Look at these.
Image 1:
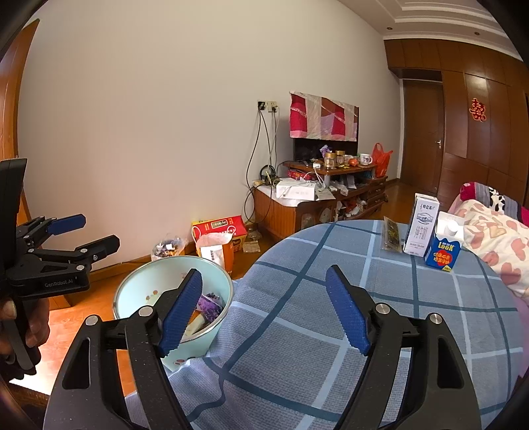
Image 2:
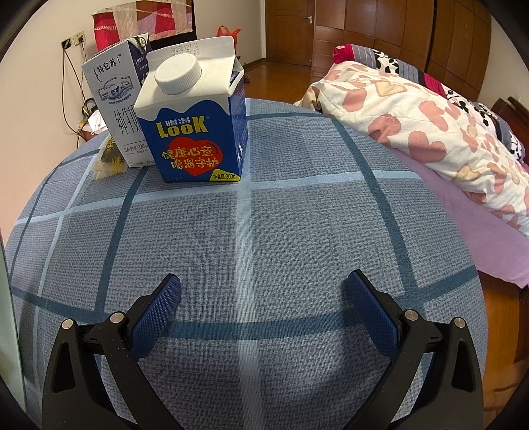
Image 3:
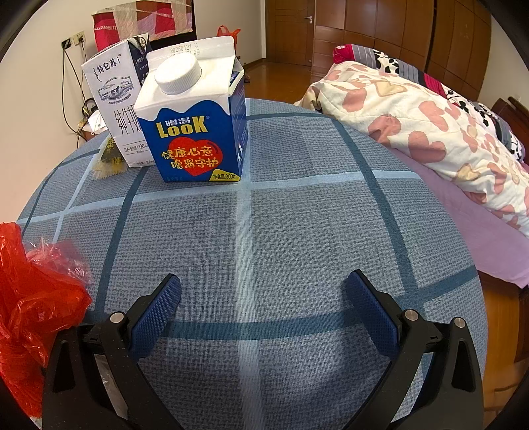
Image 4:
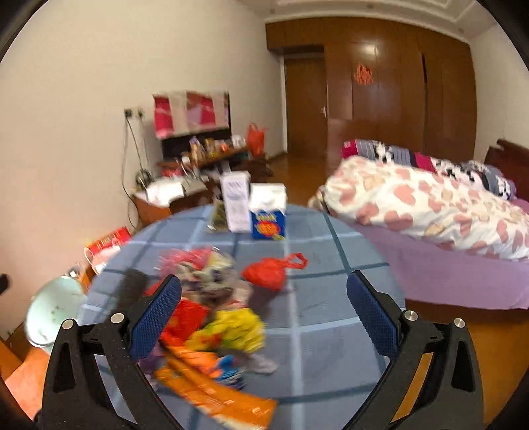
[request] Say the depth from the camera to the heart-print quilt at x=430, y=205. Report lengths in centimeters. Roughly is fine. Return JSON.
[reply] {"estimate_cm": 59}
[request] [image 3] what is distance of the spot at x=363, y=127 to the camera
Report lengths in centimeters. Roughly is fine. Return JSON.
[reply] {"estimate_cm": 41}
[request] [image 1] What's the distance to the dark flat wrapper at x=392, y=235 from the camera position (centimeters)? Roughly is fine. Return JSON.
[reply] {"estimate_cm": 41}
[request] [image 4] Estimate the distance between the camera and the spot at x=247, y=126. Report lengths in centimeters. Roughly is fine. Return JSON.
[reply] {"estimate_cm": 274}
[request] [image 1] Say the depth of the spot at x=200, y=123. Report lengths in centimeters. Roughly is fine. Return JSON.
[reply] {"estimate_cm": 123}
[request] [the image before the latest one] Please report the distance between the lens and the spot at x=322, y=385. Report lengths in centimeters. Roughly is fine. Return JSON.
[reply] {"estimate_cm": 8}
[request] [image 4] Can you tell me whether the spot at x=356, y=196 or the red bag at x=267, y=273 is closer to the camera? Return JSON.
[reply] {"estimate": "red bag at x=267, y=273"}
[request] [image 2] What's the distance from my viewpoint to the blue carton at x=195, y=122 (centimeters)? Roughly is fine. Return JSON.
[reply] {"estimate_cm": 12}
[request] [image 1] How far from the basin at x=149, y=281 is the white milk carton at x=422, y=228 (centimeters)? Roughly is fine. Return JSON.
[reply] {"estimate_cm": 59}
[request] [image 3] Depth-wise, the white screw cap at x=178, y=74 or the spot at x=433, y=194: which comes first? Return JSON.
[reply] {"estimate": "white screw cap at x=178, y=74"}
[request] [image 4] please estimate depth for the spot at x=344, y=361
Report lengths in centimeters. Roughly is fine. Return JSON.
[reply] {"estimate_cm": 18}
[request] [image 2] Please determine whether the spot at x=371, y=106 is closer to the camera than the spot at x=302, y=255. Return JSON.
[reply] {"estimate": false}
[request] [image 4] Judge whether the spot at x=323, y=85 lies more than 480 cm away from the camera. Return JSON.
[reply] {"estimate": false}
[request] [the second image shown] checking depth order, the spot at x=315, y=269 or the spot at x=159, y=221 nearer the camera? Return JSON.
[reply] {"estimate": "spot at x=315, y=269"}
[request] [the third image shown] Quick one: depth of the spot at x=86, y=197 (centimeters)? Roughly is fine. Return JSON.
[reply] {"estimate_cm": 16}
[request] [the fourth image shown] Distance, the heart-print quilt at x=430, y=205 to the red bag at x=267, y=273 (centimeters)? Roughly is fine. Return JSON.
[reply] {"estimate_cm": 73}
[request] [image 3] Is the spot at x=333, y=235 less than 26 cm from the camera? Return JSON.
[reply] {"estimate": true}
